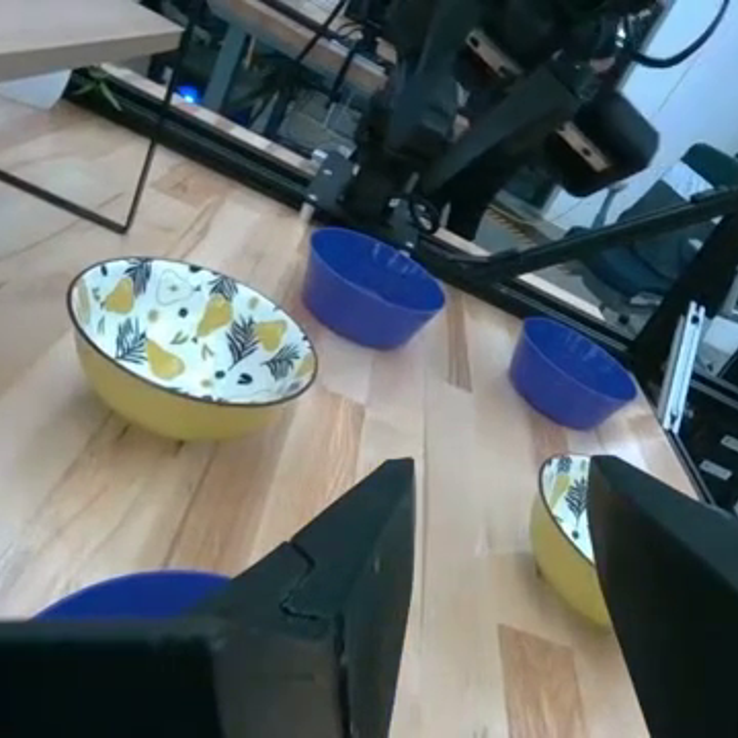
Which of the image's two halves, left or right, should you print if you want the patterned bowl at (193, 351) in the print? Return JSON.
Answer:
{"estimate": "left"}
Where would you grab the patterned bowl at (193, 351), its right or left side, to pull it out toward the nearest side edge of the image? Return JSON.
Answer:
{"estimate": "left"}
